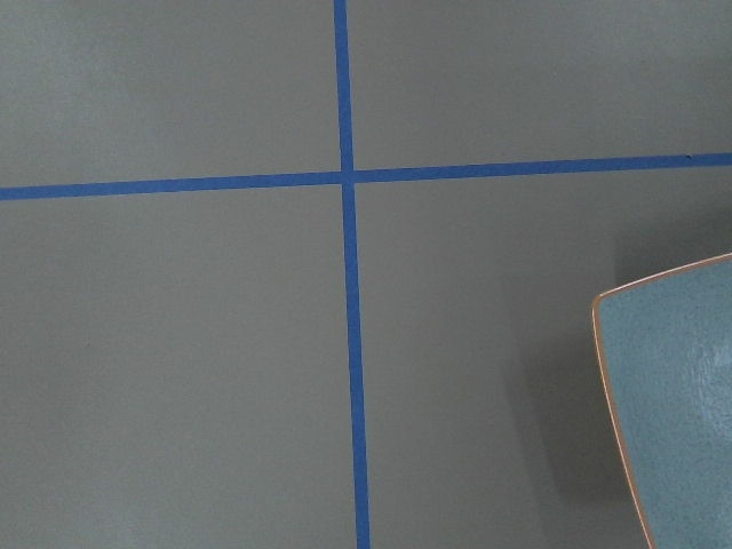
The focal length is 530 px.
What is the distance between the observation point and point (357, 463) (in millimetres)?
406

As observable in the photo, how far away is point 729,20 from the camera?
0.422m

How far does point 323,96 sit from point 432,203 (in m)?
0.123

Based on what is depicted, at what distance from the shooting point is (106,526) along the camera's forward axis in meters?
0.406

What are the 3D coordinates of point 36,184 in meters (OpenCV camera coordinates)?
(-0.265, -0.074, 0.425)

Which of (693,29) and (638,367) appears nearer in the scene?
(638,367)

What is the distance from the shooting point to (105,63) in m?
0.430

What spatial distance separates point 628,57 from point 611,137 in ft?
0.220

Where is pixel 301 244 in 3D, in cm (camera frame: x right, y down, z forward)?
(-5.1, -2.6, 41.7)

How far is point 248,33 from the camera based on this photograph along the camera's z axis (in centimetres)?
42.9

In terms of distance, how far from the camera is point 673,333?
1.165 ft

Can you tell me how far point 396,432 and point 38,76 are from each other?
407 millimetres

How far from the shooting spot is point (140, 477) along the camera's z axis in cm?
40.8

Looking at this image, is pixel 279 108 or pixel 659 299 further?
pixel 279 108

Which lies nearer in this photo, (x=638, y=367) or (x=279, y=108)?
(x=638, y=367)

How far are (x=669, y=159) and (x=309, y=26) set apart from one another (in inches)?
12.00

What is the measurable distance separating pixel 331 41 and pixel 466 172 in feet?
0.497

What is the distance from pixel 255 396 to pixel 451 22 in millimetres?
335

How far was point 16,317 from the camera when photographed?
1.372ft

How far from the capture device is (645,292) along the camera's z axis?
1.151ft

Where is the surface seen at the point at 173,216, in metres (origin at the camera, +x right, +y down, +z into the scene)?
(-0.153, -0.048, 0.421)
